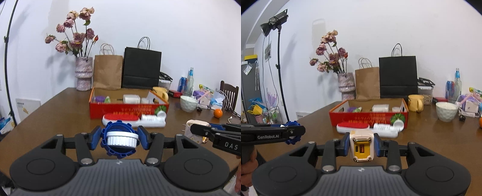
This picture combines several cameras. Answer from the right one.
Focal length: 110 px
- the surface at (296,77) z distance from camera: 118.6 centimetres
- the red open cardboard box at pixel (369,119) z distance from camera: 43.4 centimetres
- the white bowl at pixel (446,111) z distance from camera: 37.9 centimetres
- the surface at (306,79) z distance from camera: 112.6 centimetres
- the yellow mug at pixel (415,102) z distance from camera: 55.7 centimetres
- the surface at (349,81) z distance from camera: 83.3 centimetres
